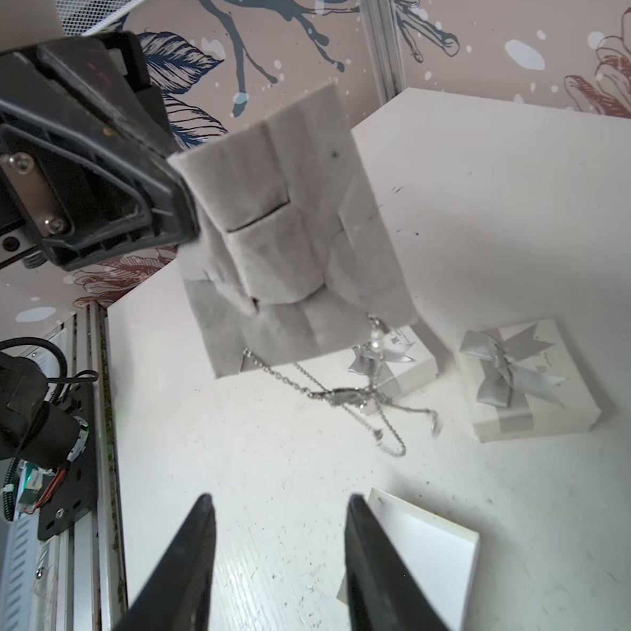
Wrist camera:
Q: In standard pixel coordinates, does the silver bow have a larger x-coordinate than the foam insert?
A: Yes
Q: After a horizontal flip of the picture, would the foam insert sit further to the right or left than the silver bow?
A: Right
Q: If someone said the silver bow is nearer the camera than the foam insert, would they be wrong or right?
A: Wrong
